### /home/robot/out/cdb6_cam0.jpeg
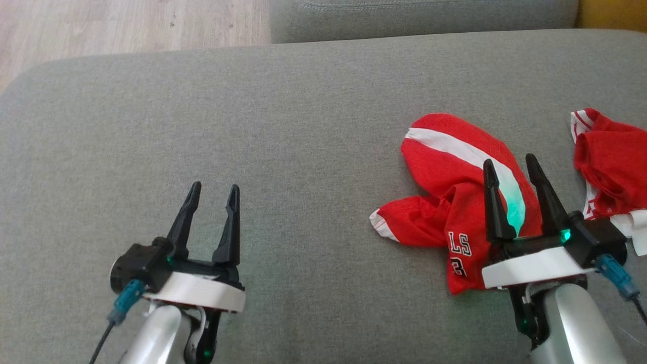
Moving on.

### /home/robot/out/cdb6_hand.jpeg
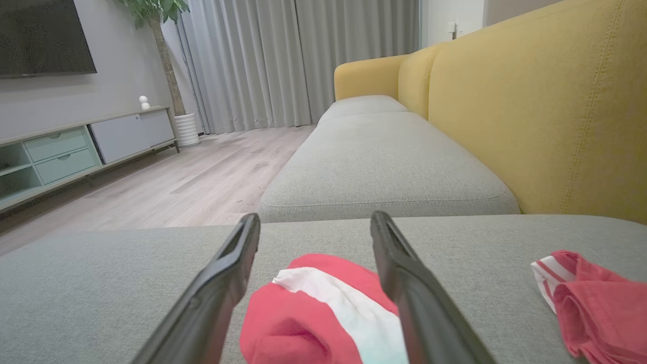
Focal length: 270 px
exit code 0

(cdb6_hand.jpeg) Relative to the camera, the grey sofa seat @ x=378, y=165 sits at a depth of 25.8 in.
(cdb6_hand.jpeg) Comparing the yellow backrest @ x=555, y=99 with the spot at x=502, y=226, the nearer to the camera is the spot at x=502, y=226.
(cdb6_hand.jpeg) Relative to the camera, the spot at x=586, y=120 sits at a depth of 17.0 in.
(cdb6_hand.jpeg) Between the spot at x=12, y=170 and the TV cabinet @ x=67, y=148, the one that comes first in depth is the spot at x=12, y=170.
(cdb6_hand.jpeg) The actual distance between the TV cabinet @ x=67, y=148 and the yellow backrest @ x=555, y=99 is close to 99.3 in.
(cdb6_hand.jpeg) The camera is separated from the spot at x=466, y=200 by 20.8 in.
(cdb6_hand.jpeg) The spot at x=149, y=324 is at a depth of 9.4 in.
